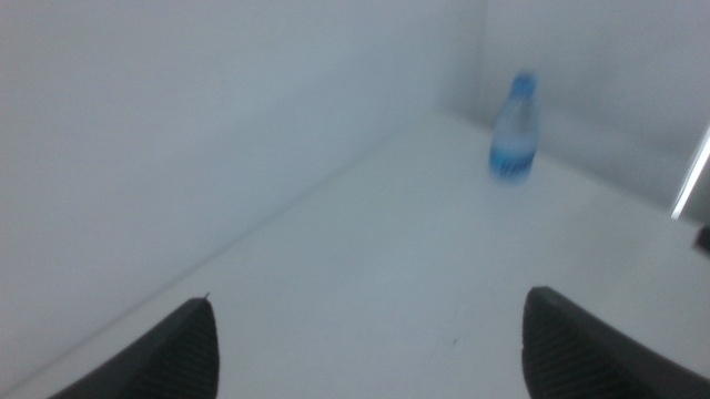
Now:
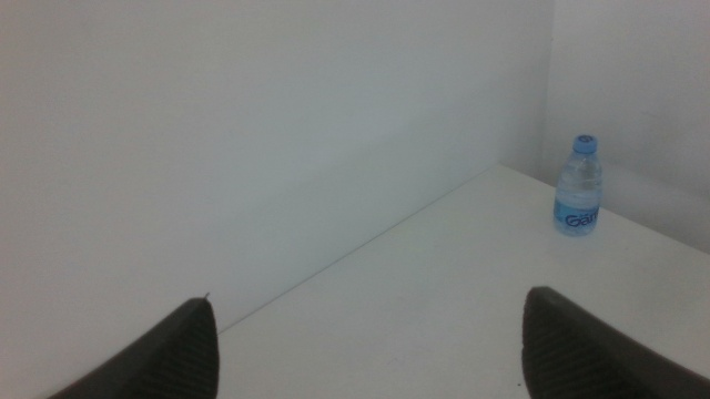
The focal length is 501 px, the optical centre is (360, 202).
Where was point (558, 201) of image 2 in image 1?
[494, 148]
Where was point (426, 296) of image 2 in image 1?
[361, 254]
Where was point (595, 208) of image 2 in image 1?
[530, 155]
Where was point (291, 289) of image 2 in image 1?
[214, 253]
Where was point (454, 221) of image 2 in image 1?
[389, 172]
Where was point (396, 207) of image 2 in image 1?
[327, 160]
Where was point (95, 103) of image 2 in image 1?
out of view
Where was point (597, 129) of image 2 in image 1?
[535, 69]
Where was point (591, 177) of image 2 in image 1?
[529, 123]
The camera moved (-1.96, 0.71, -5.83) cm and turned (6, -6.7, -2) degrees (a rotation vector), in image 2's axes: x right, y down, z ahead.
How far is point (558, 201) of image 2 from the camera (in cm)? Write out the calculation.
Match in image 1: (494, 148)
Lens distortion: small
Without the rotation = (494, 148) rotated by (-6, 6.7, 2) degrees = (559, 206)
Shift in y = 206 - 201 = 5 px, too small to triangulate
Depth: about 78.4 cm
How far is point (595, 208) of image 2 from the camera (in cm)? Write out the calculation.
Match in image 1: (530, 155)
Lens distortion: small
Without the rotation = (530, 155) rotated by (-6, 6.7, 2) degrees = (598, 214)
Shift in y = 214 - 208 = 6 px, too small to triangulate
Depth: about 75.9 cm
